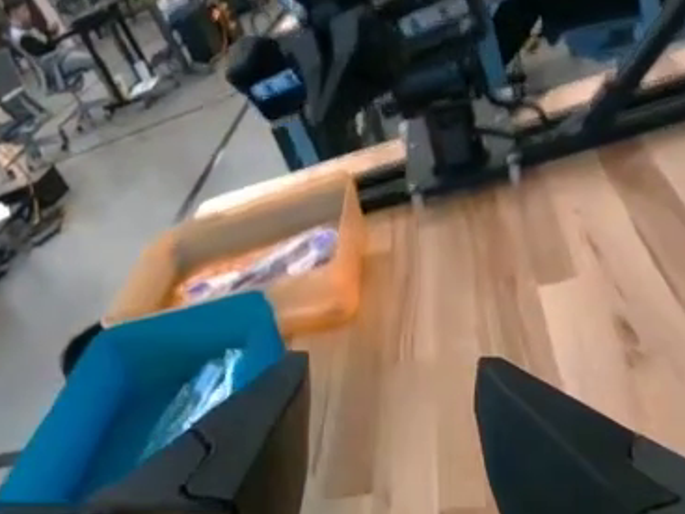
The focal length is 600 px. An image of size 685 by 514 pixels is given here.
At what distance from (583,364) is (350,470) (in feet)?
0.587

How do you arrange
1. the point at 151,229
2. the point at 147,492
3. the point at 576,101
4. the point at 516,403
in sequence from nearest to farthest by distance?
the point at 147,492
the point at 516,403
the point at 576,101
the point at 151,229

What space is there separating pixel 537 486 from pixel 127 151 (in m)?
5.369

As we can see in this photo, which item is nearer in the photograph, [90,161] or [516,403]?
[516,403]

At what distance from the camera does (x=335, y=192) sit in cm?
68.6

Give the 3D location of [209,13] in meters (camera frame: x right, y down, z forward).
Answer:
(-1.283, -2.331, 5.902)

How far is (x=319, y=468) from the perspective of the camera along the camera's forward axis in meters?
0.427

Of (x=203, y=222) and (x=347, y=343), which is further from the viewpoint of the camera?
(x=203, y=222)

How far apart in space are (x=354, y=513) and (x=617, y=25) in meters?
1.907

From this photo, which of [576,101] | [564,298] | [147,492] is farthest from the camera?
[576,101]

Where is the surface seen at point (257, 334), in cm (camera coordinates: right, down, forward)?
(-6.9, 6.3, 48.8)

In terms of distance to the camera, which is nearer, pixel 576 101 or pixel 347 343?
pixel 347 343

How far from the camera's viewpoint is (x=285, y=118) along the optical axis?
473 millimetres

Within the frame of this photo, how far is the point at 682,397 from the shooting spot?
1.201 feet

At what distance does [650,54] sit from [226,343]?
0.490 metres

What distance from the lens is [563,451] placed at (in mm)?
72

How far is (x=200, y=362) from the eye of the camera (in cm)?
56.9

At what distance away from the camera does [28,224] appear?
4.113 metres

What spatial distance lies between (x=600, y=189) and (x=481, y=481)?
336 mm

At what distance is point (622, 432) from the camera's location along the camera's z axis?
0.244ft

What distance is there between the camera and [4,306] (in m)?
3.349

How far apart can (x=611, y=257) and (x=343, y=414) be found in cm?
25.4

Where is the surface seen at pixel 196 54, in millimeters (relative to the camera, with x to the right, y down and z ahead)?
(-1403, -1931, 5868)
